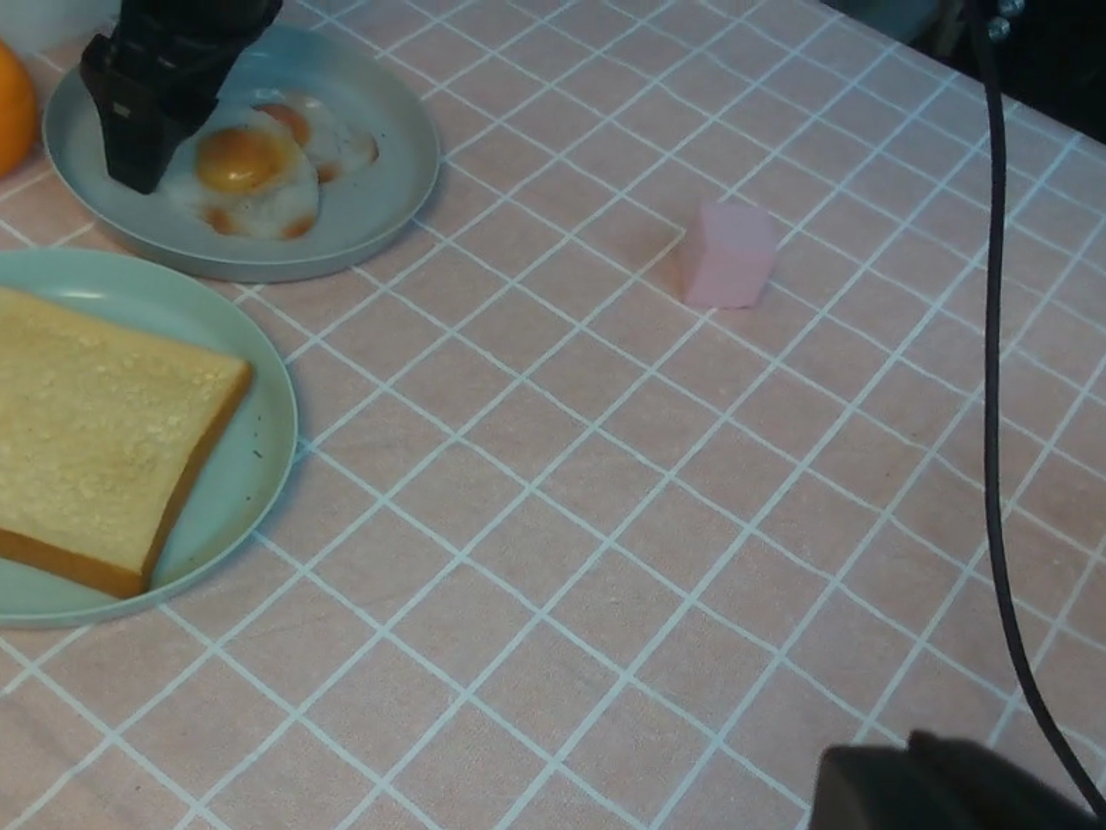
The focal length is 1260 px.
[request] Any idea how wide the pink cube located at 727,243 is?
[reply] 4.7 centimetres
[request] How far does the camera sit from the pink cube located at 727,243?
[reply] 58.3 centimetres
